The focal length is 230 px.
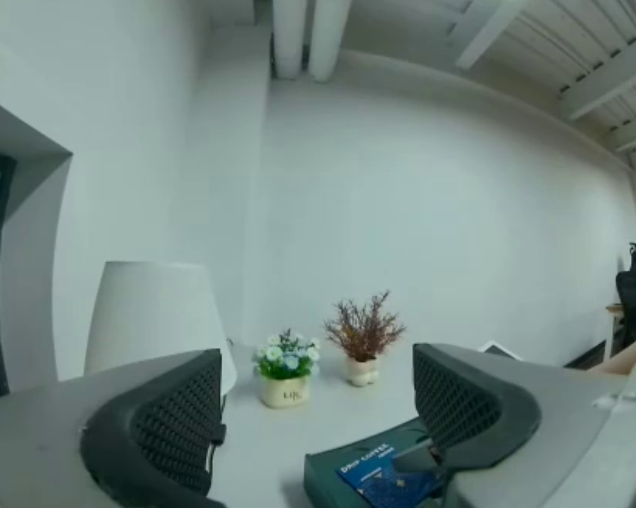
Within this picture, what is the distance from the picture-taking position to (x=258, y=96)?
1021 mm

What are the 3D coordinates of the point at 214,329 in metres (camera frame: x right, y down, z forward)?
(-0.134, 0.101, 0.288)

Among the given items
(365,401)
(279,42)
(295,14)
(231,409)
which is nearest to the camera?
(231,409)

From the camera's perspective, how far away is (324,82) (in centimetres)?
127.3

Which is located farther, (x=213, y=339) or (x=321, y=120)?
(x=321, y=120)

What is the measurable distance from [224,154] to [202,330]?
0.98 meters

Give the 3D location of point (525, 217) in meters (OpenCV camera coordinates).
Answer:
(1.570, -0.233, 1.431)

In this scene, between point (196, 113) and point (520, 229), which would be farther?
point (520, 229)

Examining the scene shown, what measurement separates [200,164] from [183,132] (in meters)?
0.20

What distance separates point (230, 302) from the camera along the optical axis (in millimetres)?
975

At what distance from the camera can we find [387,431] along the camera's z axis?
360 millimetres

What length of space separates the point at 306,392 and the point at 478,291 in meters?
1.34

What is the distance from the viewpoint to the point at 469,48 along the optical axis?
1.09 meters

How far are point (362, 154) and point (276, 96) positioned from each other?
650 mm

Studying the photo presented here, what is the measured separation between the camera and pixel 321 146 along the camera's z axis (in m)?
1.27

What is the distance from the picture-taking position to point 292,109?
125.2cm

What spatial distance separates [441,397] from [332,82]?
1673 millimetres

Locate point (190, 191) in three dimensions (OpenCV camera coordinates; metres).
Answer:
(-0.594, -0.282, 0.970)

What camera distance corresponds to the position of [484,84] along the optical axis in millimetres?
1304

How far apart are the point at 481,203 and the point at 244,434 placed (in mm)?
1732

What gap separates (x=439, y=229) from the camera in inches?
52.86

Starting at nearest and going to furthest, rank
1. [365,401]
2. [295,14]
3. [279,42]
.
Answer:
[365,401] < [295,14] < [279,42]
